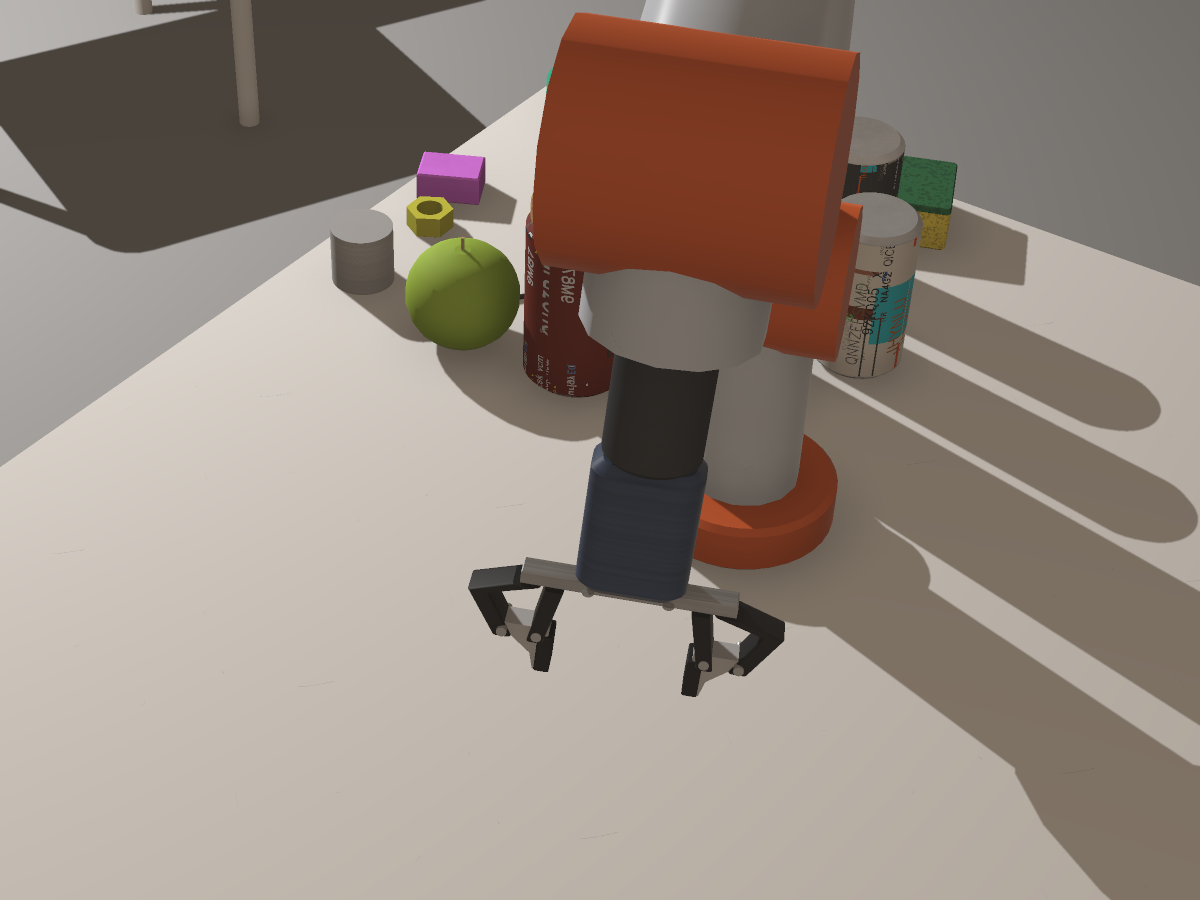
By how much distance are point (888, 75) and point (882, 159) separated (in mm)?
1650

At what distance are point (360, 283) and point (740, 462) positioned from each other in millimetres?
384

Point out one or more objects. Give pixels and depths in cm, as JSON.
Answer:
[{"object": "can", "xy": [879, 287], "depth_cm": 144.3}, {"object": "cylinder", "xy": [362, 251], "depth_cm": 153.0}]

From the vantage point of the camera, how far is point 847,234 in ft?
3.97

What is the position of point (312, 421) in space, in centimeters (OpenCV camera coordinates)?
(-20.0, -2.0, 143.5)

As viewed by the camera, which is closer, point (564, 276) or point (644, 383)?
point (644, 383)

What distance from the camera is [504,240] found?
162.0 centimetres

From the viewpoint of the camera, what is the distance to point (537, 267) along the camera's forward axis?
4.617 ft

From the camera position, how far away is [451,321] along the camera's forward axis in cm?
146.0

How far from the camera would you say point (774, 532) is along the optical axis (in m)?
1.31

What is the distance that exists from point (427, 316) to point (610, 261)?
719 mm

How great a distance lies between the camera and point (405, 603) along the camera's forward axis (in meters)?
1.30

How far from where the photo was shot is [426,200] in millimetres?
1629

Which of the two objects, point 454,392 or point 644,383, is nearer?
point 644,383

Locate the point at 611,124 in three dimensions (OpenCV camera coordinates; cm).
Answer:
(0.4, -11.5, 73.0)

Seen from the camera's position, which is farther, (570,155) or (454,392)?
(454,392)

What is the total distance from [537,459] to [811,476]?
0.19m

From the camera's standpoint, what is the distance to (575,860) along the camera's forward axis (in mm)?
1143
